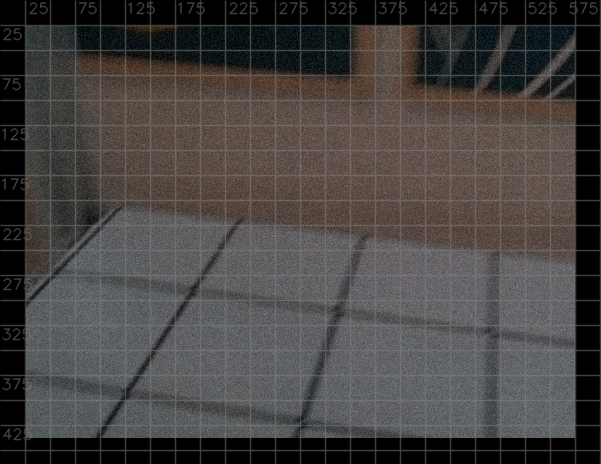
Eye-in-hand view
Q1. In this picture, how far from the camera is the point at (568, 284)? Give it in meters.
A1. Looking through the camera, the point at (568, 284) is about 0.472 meters away.

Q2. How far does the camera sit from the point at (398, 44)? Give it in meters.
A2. In this image, the depth of the point at (398, 44) is roughly 0.480 meters.

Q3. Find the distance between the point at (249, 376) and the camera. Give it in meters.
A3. In this image, the depth of the point at (249, 376) is roughly 0.395 meters.

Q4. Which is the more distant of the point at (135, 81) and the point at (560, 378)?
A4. Between the point at (135, 81) and the point at (560, 378), the object deeper in the scene is the point at (135, 81).

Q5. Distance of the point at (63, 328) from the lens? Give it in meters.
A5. The picture puts the point at (63, 328) at a depth of 0.435 meters.

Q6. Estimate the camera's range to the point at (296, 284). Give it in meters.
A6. From where the picture was taken, the point at (296, 284) is about 0.475 meters away.

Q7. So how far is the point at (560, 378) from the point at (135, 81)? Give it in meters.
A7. Measured in 3D, the distance from the point at (560, 378) to the point at (135, 81) is 0.376 meters.

